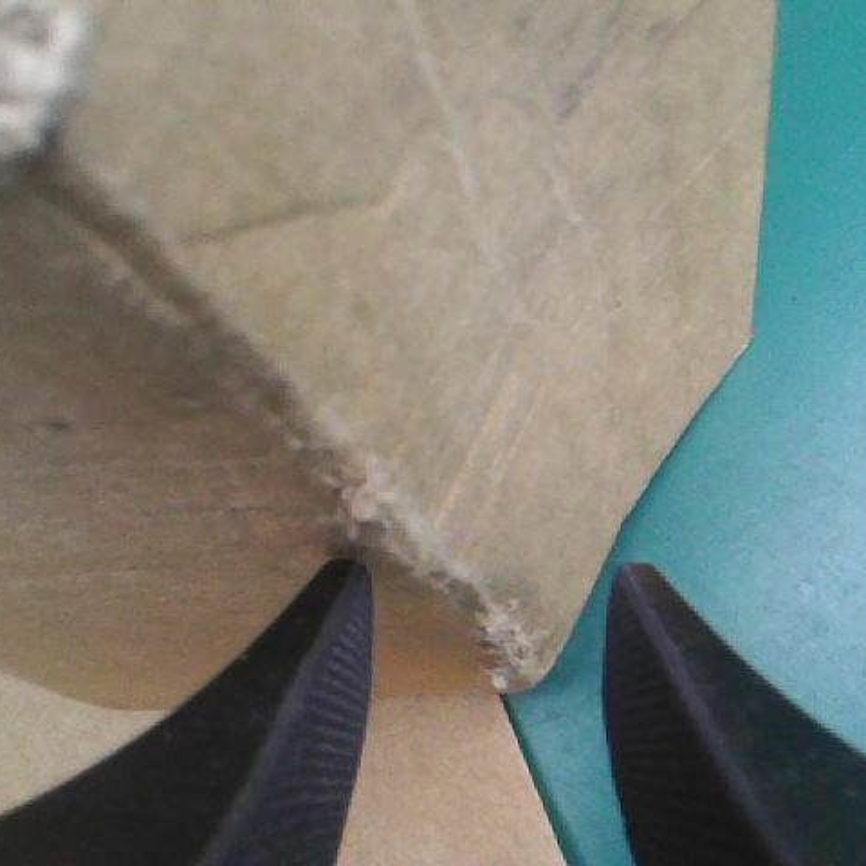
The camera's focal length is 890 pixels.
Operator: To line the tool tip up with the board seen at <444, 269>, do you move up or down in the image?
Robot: up
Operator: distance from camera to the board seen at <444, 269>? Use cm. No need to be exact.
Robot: around 11 cm
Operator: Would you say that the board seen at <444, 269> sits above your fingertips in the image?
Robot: yes
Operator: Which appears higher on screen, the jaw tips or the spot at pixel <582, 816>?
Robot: the jaw tips
